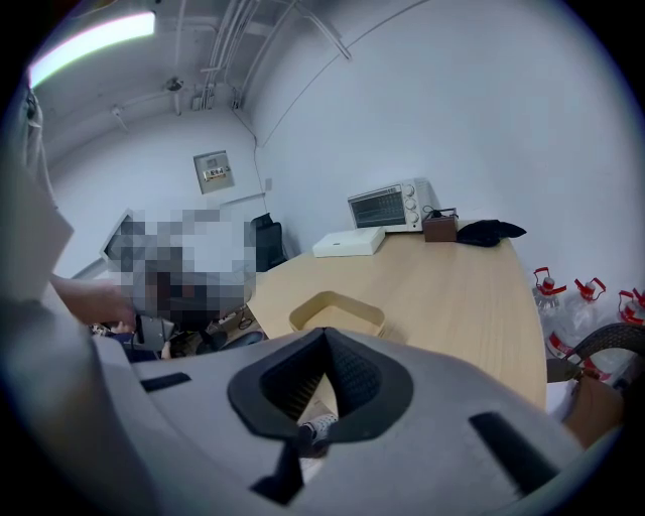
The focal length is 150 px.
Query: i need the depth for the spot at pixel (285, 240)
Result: 238.5cm or so.
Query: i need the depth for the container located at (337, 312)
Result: 31.6cm or so.
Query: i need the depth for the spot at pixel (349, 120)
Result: 90.6cm or so.
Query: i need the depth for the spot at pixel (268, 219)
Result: 190.4cm or so.
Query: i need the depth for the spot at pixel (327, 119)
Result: 102.4cm or so.
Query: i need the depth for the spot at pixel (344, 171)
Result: 114.7cm or so.
